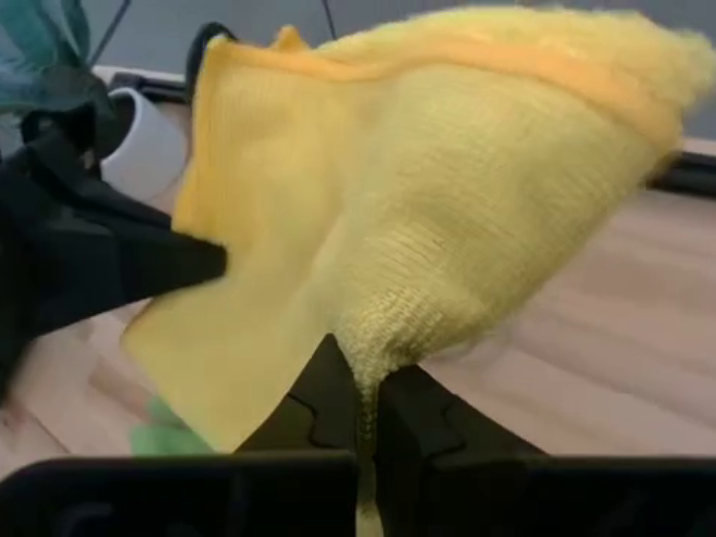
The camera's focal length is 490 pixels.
Query: distance camera point (706, 184)
(in cm)
Result: 31.8
Query: distance point (234, 260) and point (506, 412)
(in cm)
Result: 24.1
Query: Which is the more distant of point (506, 412) and point (206, 264)?
Result: point (506, 412)
